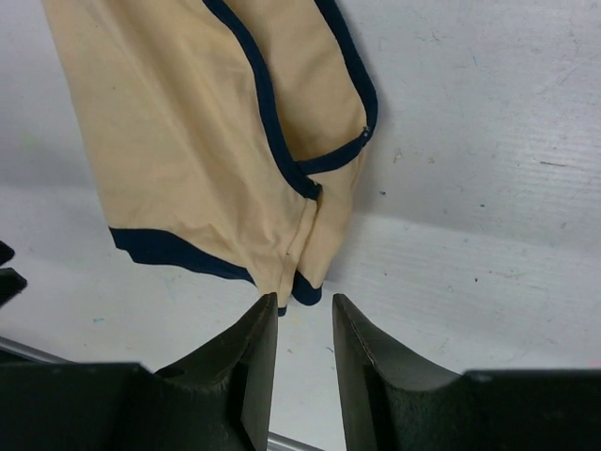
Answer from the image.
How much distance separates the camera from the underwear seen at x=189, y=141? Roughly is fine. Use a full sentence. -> Looking through the camera, the underwear seen at x=189, y=141 is about 7 in away.
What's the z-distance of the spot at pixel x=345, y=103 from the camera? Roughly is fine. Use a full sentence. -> The z-distance from the camera to the spot at pixel x=345, y=103 is 6 in.
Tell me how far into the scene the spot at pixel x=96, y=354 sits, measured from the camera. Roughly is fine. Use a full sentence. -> In camera coordinates, the spot at pixel x=96, y=354 has a depth of 14 in.
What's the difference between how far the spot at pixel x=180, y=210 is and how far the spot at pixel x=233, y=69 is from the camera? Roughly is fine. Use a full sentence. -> Behind the spot at pixel x=233, y=69, at a greater camera distance, sits the spot at pixel x=180, y=210, by 2 in.
